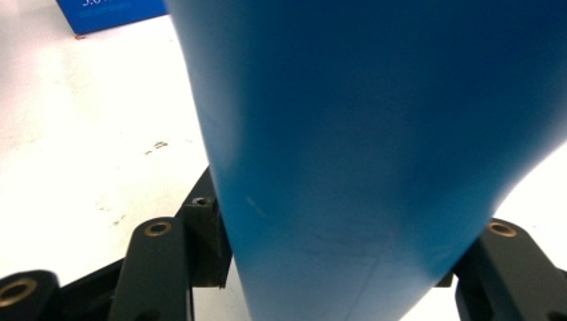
more distant: the spot at pixel [289, 286] or the spot at pixel [62, 229]: The spot at pixel [62, 229]
nearest to cam (the spot at pixel [210, 228]|the spot at pixel [115, 254]): The spot at pixel [210, 228]
the spot at pixel [384, 294] distance to camera: 7.3cm
